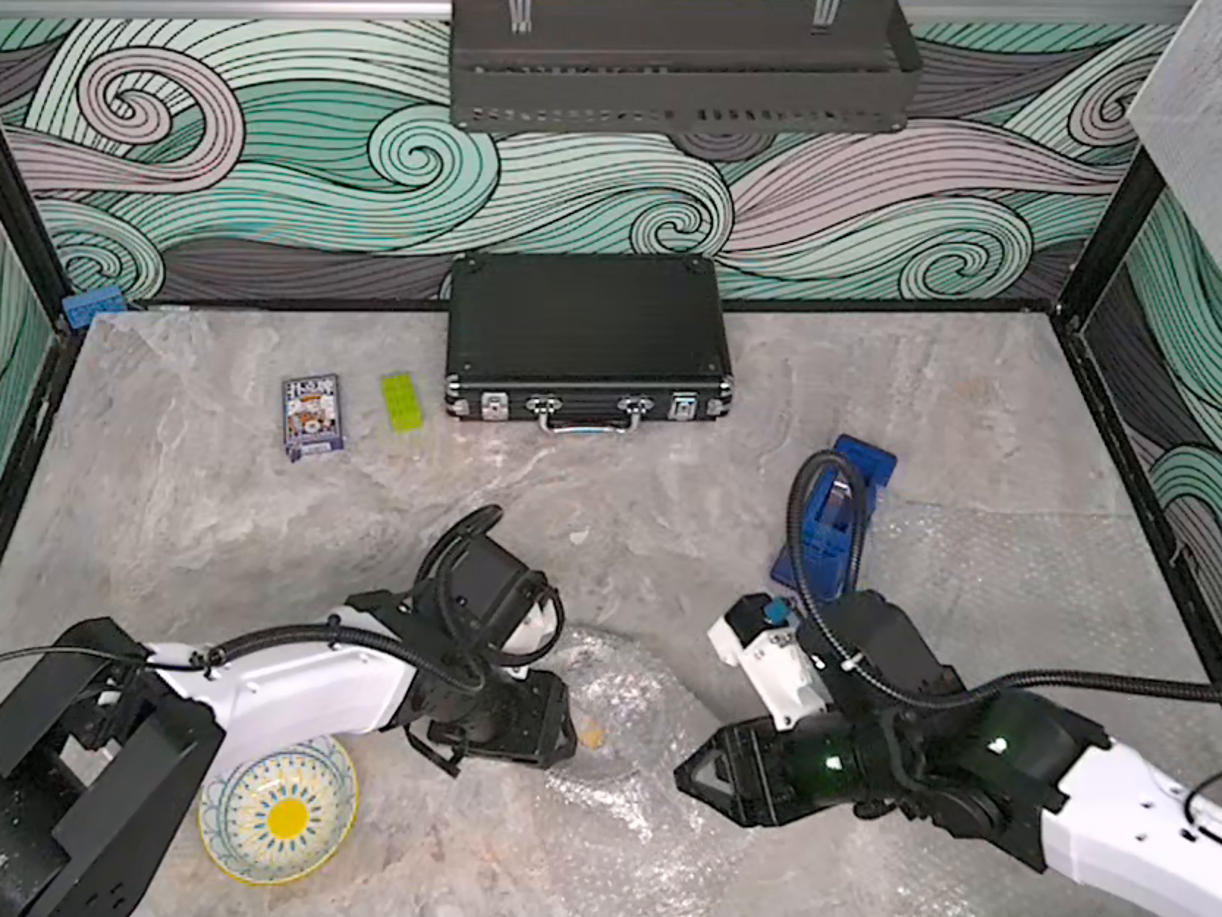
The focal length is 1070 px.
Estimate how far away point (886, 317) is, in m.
1.24
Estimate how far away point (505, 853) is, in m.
0.85
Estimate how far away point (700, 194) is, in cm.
117.8
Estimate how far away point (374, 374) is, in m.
1.18
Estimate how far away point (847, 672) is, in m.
0.61
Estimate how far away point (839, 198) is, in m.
1.18
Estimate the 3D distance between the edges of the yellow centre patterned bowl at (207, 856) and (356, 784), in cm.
12.1
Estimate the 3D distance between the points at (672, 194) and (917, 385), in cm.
34.2
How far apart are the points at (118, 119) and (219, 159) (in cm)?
10.6
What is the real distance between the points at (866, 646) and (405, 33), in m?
0.71
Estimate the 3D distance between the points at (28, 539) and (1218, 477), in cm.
116.4
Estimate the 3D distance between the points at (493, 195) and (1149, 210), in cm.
70.6
